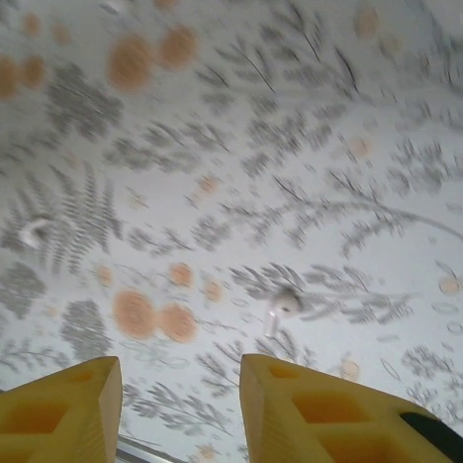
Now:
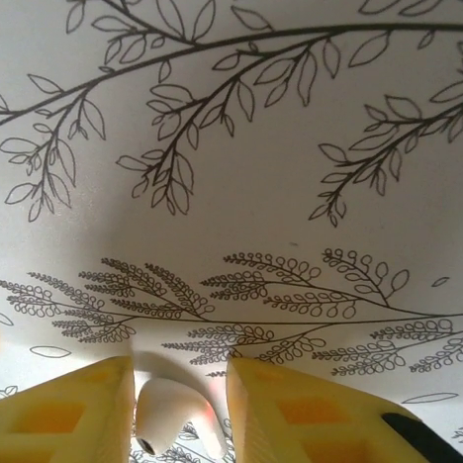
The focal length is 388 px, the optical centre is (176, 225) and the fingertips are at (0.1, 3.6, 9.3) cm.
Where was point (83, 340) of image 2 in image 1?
[255, 298]
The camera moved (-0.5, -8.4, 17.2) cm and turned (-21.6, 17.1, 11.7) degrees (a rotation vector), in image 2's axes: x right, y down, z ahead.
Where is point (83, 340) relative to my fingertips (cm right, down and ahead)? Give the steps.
In image 1: (255, 298)
Lens distortion: small
Corrected for the turn = (255, 298) rotated by (21.6, -17.1, -11.7) degrees = (135, 144)
Disparity in y = 144 - 340 = -196 px
Pixels from centre = 144 - 225 = -81 px
Depth = (focal length * move down - pixels from centre * move ahead) / disparity = (388 * (-8.4) - (-81) * 17.2) / (-196) = (-3259.2 - (-1393.2)) / (-196) = -1866 / (-196) = 9.5 cm
Right of the camera = (x - centre x) * depth / focal length = (83 - 176) * 9.5 / 388 = -2.3 cm
Down from the camera = (y - centre y) * depth / focal length = (340 - 225) * 9.5 / 388 = 2.8 cm
Offset = (right, down, depth) - fingertips = (-2.3, 2.8, 9.5) - (0.1, 3.6, 9.3) = (-2.4, -0.8, 0.2) cm
Would closing now pinch that exact spot? maybe
